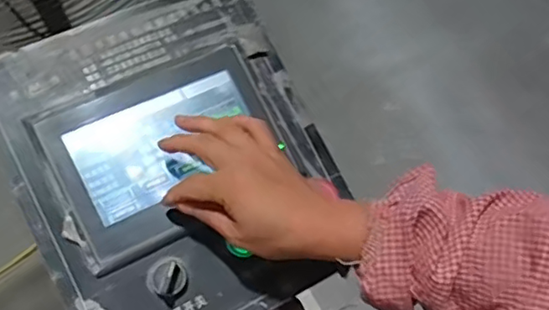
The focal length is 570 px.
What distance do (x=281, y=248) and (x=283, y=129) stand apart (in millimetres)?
145

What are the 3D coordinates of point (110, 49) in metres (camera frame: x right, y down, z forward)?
(-0.147, -0.096, 0.535)

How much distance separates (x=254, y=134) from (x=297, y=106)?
3.65 inches

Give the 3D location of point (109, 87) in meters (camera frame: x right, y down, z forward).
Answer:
(-0.146, -0.060, 0.526)

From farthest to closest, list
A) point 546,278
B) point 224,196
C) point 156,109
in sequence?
point 156,109
point 224,196
point 546,278

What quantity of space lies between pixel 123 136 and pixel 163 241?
102mm

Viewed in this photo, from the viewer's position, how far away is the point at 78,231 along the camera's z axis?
1.596 feet

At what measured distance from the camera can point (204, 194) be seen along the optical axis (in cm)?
44.6

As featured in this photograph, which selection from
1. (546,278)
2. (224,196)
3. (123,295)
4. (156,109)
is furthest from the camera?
(156,109)

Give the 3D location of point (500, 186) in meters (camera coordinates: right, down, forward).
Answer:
(0.770, 0.106, 1.892)

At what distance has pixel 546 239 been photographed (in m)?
0.36

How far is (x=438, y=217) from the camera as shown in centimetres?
37.7

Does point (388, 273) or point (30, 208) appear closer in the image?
point (388, 273)

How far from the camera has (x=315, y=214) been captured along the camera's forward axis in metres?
0.43

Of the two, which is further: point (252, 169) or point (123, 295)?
point (123, 295)

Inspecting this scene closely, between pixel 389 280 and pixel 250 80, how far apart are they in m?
0.24

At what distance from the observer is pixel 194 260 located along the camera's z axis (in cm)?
50.0

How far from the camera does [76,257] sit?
1.603ft

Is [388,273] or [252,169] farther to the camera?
[252,169]

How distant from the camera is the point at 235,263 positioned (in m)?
0.51

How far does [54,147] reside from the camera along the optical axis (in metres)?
0.50

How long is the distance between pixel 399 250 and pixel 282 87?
225mm

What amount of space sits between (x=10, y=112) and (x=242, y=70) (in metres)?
0.20
